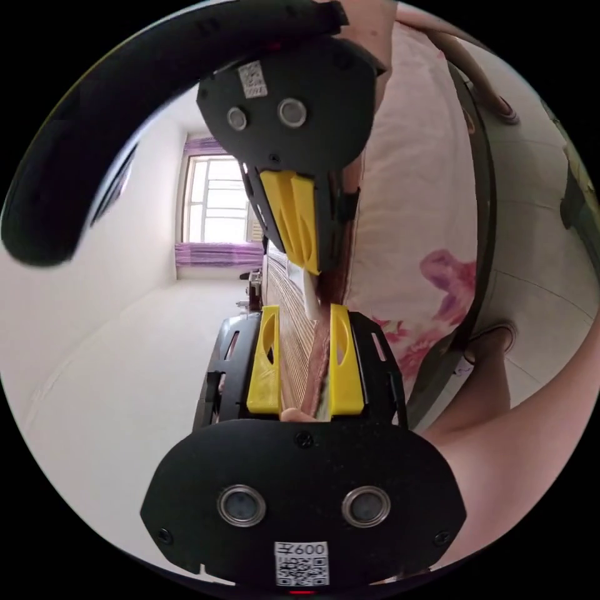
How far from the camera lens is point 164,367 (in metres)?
1.591

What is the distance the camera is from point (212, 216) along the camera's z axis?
4.072 m

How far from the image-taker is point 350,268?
0.769ft

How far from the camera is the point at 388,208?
0.182 m

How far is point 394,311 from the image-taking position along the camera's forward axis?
0.226 m

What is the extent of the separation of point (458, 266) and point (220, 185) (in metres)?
5.352

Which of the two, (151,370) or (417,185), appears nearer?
(417,185)

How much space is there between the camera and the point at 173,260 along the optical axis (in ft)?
12.895

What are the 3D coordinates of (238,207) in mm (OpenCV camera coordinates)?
(-1751, -2644, 4163)

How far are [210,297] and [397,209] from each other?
391.8 centimetres

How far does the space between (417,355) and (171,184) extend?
5.293 meters

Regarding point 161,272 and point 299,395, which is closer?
point 299,395

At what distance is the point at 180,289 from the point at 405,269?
459.6 cm

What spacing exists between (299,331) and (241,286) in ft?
13.712

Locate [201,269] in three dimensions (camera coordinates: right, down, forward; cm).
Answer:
(-278.2, -97.7, 431.9)

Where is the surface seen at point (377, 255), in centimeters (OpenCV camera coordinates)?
(9.5, -6.3, 21.0)

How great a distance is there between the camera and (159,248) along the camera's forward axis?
3217mm

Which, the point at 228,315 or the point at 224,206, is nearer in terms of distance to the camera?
the point at 228,315

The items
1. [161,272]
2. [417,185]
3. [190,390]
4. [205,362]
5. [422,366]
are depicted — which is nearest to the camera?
[417,185]

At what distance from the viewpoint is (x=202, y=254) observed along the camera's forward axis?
13.589ft

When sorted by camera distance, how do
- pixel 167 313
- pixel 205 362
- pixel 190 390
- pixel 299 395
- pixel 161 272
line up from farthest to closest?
pixel 161 272, pixel 167 313, pixel 205 362, pixel 190 390, pixel 299 395

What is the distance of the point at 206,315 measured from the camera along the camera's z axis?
9.228 feet

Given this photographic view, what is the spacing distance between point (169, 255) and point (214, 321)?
2709 millimetres
